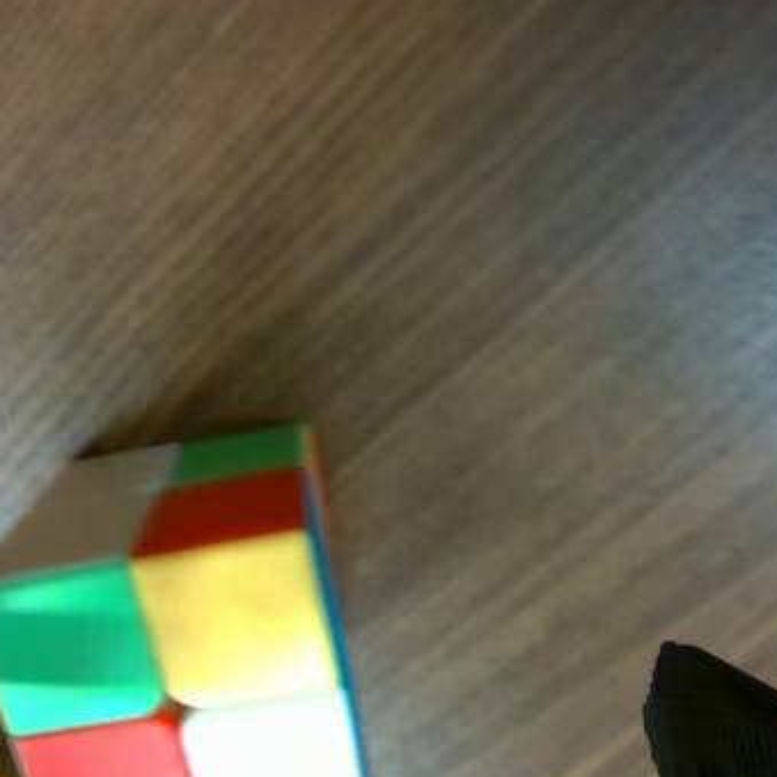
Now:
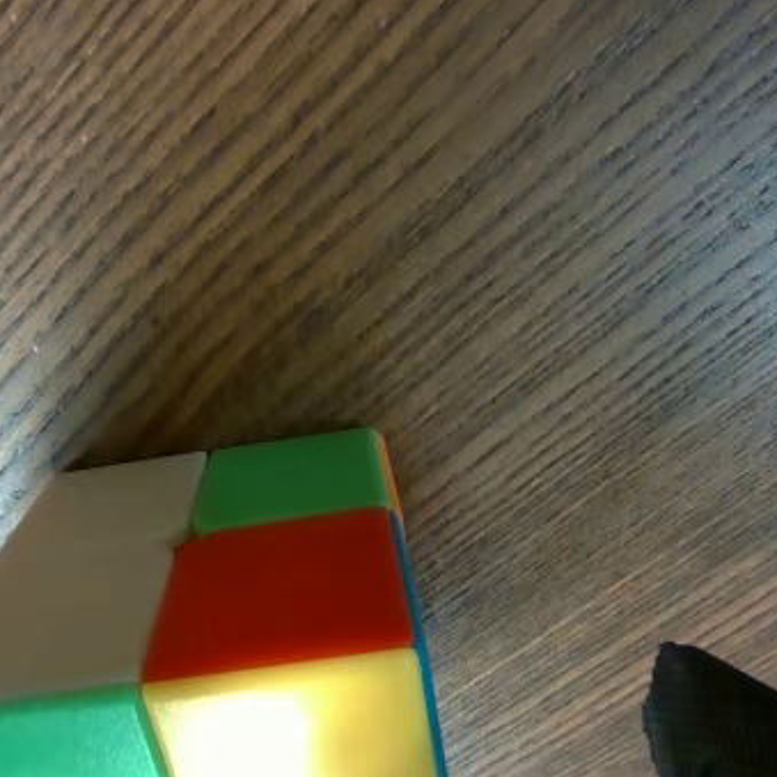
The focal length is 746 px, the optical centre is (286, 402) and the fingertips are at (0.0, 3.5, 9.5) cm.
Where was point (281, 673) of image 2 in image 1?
[220, 549]
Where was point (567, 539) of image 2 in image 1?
[458, 513]
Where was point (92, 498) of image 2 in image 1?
[96, 472]
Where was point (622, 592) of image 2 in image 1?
[503, 557]
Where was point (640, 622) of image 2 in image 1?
[517, 579]
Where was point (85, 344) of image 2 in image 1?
[90, 364]
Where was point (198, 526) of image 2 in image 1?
[173, 483]
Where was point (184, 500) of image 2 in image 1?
[164, 470]
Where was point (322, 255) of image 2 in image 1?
[262, 297]
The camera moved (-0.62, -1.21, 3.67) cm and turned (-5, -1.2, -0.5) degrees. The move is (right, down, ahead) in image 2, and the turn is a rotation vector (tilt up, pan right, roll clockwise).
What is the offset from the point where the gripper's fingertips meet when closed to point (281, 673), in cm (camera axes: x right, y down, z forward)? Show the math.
Match in image 1: (220, 549)
Lens distortion: small
With the camera's turn undone = (220, 549) rotated by (5, 1.2, 0.5) degrees = (236, 482)
Parallax in y = 482 - 673 = -191 px
Pixels from centre = 482 - 402 = 80 px
Depth = (focal length × move down - pixels from centre × move ahead) / parallax = (746 × (-1.21) - 80 × 3.67) / (-191) = (-902.66 - 293.6) / (-191) = -1196.26 / (-191) = 6.3 cm
Right of the camera = (x - centre x) × depth / focal length = (281 - 286) × 6.3 / 746 = 0.0 cm
Down from the camera = (y - centre y) × depth / focal length = (673 - 402) × 6.3 / 746 = 2.3 cm
Offset = (right, down, depth) - fingertips = (0.0, 2.3, 6.3) - (0.0, 3.5, 9.5) = (0.0, -1.2, -3.2) cm
Is that point where the fingertips would close? no
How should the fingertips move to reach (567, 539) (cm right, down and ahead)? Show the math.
Match in image 1: (458, 513)
Lens distortion: small
With the camera's turn undone = (458, 513) rotated by (5, 1.2, 0.5) degrees = (472, 449)
Parallax in x = 472 - 567 = -95 px
Pixels from centre = 472 - 286 = 186 px
Depth = (focal length × move right - pixels from centre × move ahead) / parallax = (746 × (-0.62) - 186 × 3.67) / (-95) = (-462.52 - 682.62) / (-95) = -1145.14 / (-95) = 12.1 cm
Right of the camera = (x - centre x) × depth / focal length = (567 - 286) × 12.1 / 746 = 4.6 cm
Down from the camera = (y - centre y) × depth / focal length = (539 - 402) × 12.1 / 746 = 2.2 cm
Offset = (right, down, depth) - fingertips = (4.6, 2.2, 12.1) - (0.0, 3.5, 9.5) = (4.6, -1.3, 2.6) cm
Is that point where the fingertips would close? no
